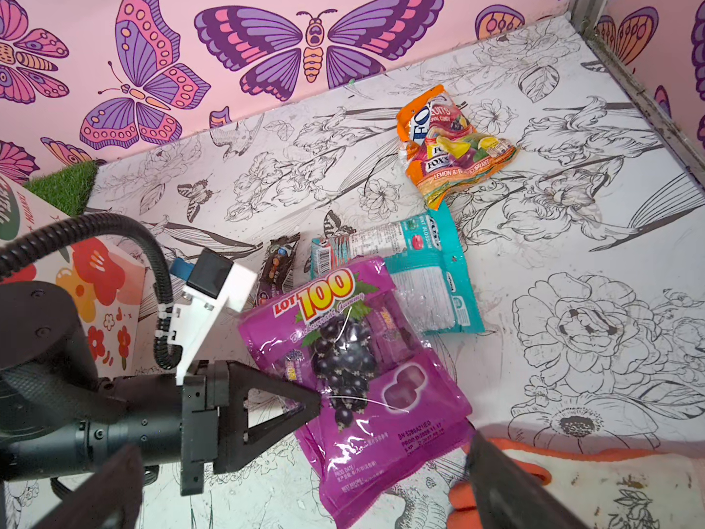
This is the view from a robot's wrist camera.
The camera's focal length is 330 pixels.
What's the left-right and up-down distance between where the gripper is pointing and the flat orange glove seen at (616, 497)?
21.1 centimeters to the right; 13.8 centimeters down

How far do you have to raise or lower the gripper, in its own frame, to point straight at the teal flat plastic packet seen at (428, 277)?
6.0 centimeters down

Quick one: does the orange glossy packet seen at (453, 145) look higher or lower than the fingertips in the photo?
Higher

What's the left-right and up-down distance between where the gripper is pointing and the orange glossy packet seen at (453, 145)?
16.7 centimeters to the right; 4.4 centimeters up

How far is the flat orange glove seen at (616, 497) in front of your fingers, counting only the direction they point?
About 7.7 centimeters

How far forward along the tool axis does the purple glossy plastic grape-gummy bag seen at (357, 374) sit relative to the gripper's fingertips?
About 12.6 centimeters

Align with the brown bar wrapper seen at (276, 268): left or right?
Left

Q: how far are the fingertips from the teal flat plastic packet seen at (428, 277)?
About 26.8 centimeters

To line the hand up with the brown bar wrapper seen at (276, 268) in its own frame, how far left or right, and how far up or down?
3.7 centimeters to the left; 7.9 centimeters down

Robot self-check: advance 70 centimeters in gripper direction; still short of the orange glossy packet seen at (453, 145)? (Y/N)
N

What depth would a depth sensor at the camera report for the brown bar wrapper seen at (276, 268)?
About 39.1 centimeters

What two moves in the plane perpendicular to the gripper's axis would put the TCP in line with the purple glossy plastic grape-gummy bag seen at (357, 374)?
3.7 centimeters to the right; 8.1 centimeters down

